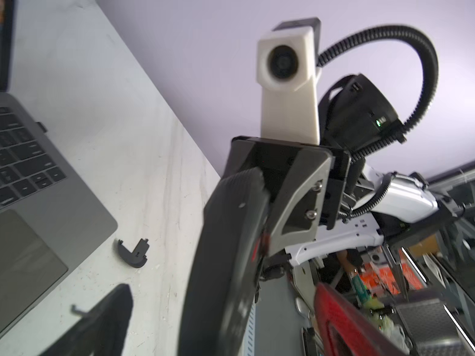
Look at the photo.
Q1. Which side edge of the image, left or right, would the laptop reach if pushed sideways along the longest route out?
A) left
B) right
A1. B) right

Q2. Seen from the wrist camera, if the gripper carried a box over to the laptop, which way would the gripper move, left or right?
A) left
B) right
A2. A) left

